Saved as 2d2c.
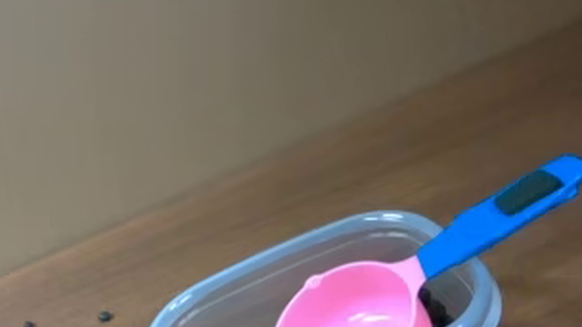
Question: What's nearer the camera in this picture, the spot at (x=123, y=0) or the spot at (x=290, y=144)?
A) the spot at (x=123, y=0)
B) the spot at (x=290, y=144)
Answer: A

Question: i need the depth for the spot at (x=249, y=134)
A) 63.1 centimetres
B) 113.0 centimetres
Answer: A

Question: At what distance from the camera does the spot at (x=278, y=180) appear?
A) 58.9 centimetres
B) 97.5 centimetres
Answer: A

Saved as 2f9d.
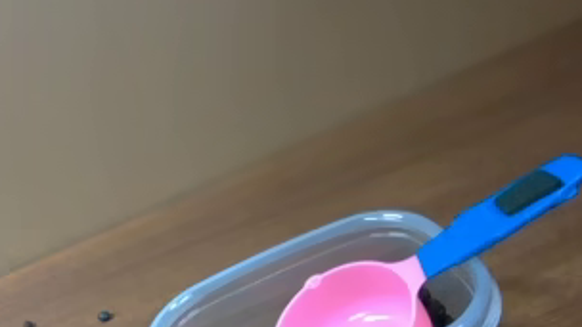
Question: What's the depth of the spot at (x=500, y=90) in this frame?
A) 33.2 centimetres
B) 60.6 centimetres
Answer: B

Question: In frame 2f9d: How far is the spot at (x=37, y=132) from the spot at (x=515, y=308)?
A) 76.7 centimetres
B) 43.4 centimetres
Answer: B

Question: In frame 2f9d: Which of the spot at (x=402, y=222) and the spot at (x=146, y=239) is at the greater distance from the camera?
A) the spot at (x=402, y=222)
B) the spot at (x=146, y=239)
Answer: B

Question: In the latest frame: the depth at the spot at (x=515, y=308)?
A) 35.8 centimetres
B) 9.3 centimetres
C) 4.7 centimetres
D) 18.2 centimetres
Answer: A

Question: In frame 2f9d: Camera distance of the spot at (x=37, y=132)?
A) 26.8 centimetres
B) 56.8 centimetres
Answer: B

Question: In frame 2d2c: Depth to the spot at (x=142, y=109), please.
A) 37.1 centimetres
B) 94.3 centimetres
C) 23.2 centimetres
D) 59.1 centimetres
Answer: D

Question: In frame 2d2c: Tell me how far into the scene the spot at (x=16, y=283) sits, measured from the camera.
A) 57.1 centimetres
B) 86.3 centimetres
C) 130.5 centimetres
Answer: A

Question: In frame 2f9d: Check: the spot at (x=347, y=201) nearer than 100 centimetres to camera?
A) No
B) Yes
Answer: B

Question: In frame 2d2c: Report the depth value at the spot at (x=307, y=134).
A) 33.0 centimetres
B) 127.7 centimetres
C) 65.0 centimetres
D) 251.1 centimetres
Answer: C

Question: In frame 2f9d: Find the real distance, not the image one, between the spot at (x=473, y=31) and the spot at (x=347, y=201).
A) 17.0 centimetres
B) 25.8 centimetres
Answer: B

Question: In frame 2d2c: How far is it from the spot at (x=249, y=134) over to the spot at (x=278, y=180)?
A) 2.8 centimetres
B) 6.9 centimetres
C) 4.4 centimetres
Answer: B

